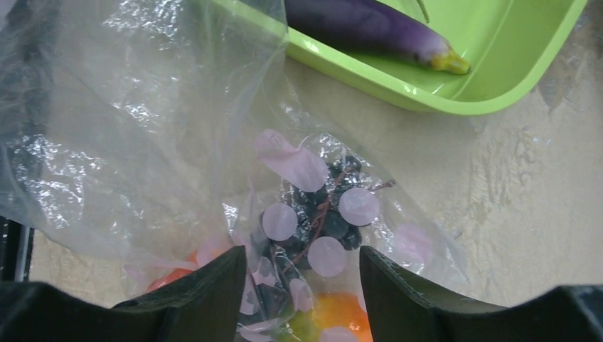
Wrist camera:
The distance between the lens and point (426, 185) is 26.7 cm.
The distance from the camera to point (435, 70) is 25.9 cm.
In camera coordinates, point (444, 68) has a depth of 25.5 cm.
